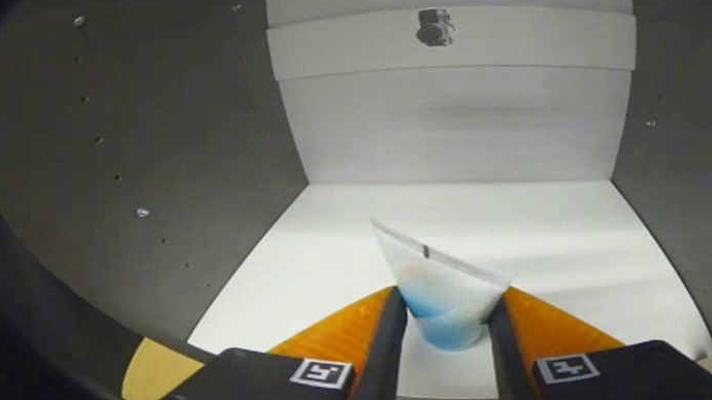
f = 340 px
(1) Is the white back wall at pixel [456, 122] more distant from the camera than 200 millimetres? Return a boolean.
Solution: true
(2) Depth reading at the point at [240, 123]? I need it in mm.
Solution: The depth is 307 millimetres.
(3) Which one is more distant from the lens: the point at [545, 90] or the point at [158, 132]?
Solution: The point at [545, 90] is the more distant one.
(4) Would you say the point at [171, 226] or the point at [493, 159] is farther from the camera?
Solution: Looks like the point at [493, 159].
